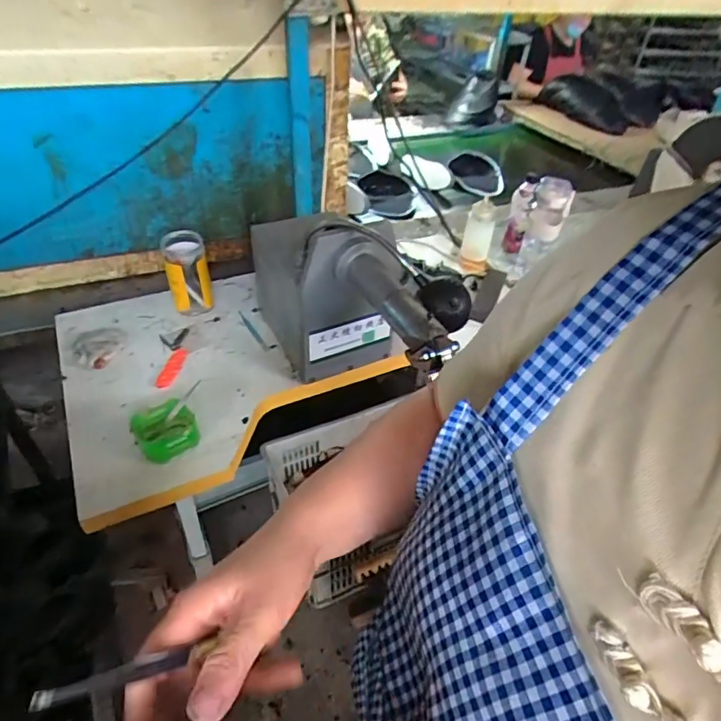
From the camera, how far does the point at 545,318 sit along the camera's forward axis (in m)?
0.274

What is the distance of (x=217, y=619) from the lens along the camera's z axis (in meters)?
0.286

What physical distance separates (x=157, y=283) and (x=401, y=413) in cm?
115.1

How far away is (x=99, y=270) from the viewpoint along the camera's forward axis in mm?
1310

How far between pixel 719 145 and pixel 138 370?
1.626 m

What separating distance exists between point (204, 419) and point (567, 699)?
77.2 centimetres

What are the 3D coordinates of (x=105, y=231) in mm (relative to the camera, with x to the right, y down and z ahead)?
(-617, -311, 1221)

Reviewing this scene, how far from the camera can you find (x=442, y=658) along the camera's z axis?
250mm

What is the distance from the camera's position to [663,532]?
17.9cm

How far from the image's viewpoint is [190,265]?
105.4 cm

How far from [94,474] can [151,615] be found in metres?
0.829

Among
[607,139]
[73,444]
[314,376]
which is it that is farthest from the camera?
[607,139]

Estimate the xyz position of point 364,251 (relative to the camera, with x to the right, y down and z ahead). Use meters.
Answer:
(0.007, -0.173, 0.804)

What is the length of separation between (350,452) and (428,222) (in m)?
1.409

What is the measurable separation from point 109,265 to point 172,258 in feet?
1.260

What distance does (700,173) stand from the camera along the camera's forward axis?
145.7 centimetres

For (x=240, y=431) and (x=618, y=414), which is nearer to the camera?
(x=618, y=414)

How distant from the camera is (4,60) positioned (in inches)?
39.45

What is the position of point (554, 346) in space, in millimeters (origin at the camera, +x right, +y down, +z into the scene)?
(94, -7, 244)

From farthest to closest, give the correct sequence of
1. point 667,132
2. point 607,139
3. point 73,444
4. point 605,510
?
point 607,139 > point 667,132 > point 73,444 > point 605,510

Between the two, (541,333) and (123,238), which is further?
(123,238)

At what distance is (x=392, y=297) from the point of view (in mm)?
720
